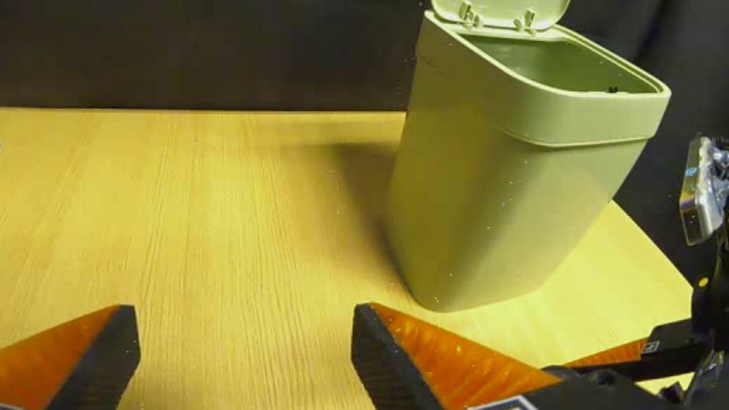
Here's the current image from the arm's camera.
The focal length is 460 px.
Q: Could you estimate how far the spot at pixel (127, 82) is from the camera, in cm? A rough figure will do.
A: 54 centimeters or so.
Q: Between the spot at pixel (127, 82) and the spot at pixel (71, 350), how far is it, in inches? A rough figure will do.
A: About 22 inches.
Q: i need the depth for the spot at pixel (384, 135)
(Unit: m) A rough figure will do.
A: Depth: 0.68 meters.
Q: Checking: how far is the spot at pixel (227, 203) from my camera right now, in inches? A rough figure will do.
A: That's 20 inches.
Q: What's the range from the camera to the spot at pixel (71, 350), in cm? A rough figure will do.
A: Maybe 11 centimeters.
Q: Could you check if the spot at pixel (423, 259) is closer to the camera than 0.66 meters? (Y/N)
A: Y
